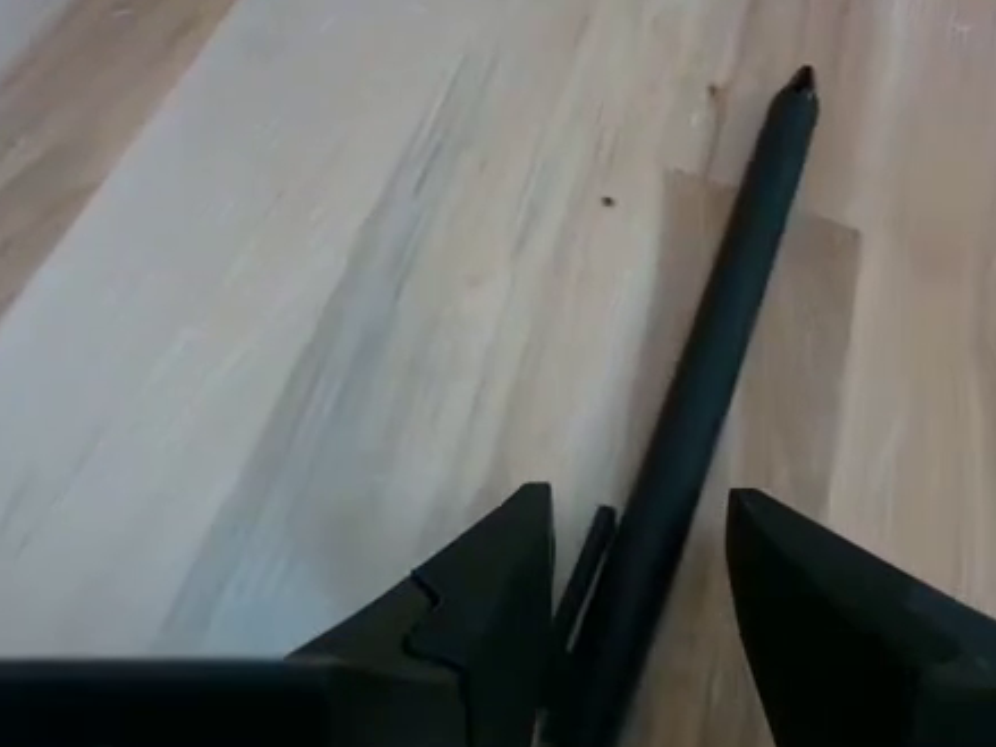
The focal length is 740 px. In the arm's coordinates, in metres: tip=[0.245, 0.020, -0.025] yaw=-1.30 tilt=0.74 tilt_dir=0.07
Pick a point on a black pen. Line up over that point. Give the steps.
Black pen: at (722, 321)
Where the gripper would land: (645, 524)
Error right in the image: about 0.007 m
Error up in the image: about 0.025 m
Image right, in the arm's axes = (cos(yaw), sin(yaw)) = (cos(-1.30), sin(-1.30)) = (0.267, -0.964)
Image up, in the arm's axes = (-sin(yaw), cos(yaw)) = (0.964, 0.267)
Move = error right * image right + error up * image up = 0.007 * (0.267, -0.964) + 0.025 * (0.964, 0.267) = (0.026, 0.000) m
Target = tip + move = (0.245, 0.020) + (0.026, 0.000) = (0.271, 0.020) m
Length of the move = sqrt(0.026^2 + 0.000^2) = 0.026 m
Lined up before moving (within 0.02 m)? 0.026 >= 0.02, so no
